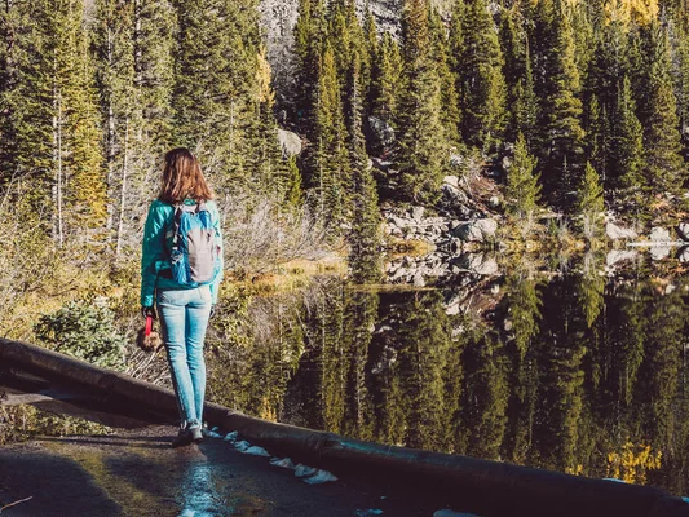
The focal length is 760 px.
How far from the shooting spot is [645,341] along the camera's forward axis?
17775 mm

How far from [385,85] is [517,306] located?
52.9 metres

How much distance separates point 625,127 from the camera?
6742cm

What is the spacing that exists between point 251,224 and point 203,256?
2618 centimetres

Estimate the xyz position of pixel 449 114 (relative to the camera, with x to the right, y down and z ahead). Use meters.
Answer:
(10.17, -14.01, 74.12)

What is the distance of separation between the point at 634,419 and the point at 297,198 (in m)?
46.1

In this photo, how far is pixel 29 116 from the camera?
102 ft

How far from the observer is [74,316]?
31.7 feet

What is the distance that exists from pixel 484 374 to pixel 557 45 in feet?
225

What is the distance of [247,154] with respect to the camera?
47568 mm

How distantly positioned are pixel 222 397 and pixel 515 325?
11111 mm

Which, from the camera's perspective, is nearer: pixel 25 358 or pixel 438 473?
pixel 438 473

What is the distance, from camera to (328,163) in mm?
61126

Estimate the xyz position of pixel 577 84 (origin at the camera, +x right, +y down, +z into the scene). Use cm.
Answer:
(2265, -1692, 7423)

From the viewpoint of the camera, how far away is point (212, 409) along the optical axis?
586 centimetres

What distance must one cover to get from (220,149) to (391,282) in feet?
31.9

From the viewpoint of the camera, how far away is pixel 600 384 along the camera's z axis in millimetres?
13738

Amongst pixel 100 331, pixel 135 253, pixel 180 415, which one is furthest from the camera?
pixel 135 253

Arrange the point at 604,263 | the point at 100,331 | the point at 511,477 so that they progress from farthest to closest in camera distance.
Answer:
the point at 604,263
the point at 100,331
the point at 511,477

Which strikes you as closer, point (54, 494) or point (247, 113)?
point (54, 494)

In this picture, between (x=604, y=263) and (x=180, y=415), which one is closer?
(x=180, y=415)

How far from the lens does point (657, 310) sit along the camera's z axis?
2326 centimetres

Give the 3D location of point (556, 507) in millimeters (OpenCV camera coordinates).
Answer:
(972, 1141, 3497)
